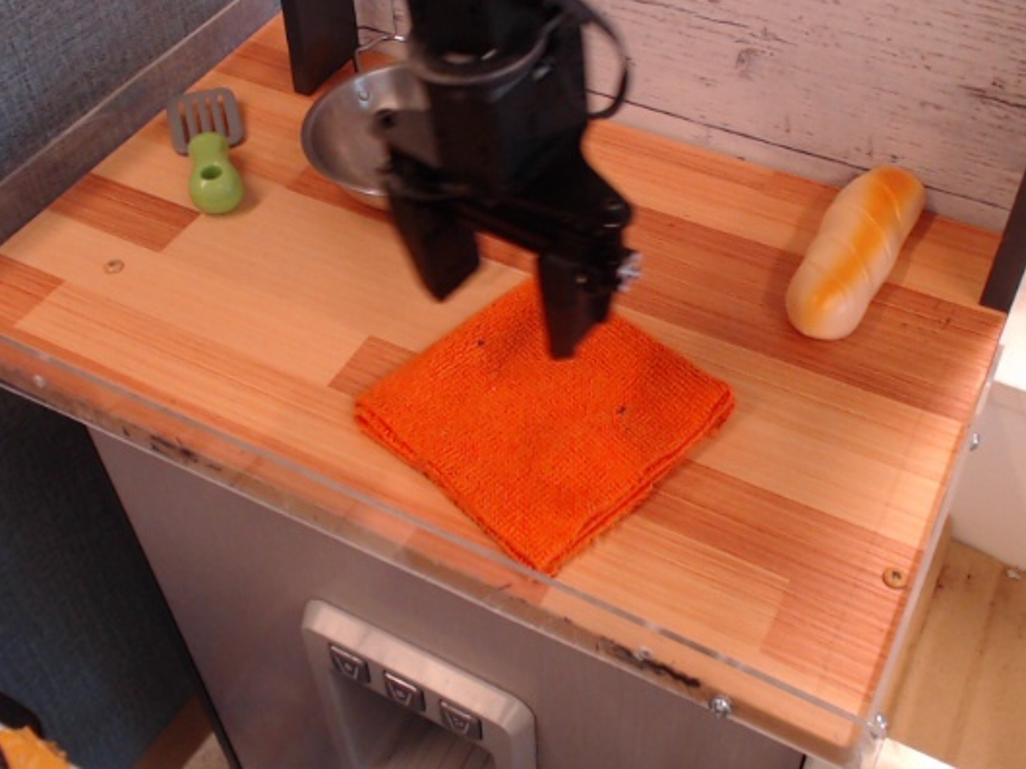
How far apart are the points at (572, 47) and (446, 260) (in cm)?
9.6
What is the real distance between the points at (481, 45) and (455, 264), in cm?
11.3
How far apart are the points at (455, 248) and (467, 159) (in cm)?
6.4
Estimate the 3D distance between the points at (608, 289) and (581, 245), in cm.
3.7
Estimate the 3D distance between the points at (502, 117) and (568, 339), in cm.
8.1
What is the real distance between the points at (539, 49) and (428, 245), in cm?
9.5
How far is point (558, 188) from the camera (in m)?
0.36
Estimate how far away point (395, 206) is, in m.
0.40
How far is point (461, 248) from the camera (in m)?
0.42
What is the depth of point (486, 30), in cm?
32.1
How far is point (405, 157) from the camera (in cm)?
39.3
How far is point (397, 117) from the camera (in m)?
0.39
